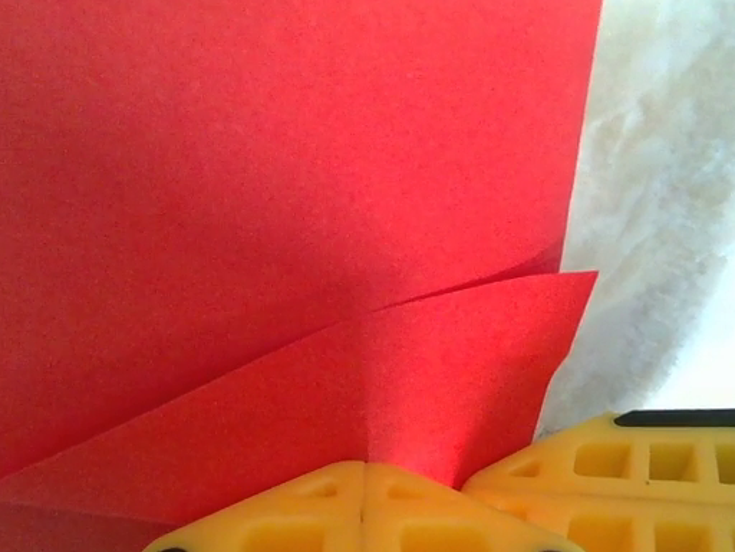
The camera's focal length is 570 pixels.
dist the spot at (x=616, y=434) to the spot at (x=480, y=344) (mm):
31
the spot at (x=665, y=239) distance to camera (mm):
130
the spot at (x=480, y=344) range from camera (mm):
97
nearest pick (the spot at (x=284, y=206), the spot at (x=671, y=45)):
spot at (x=284, y=206)
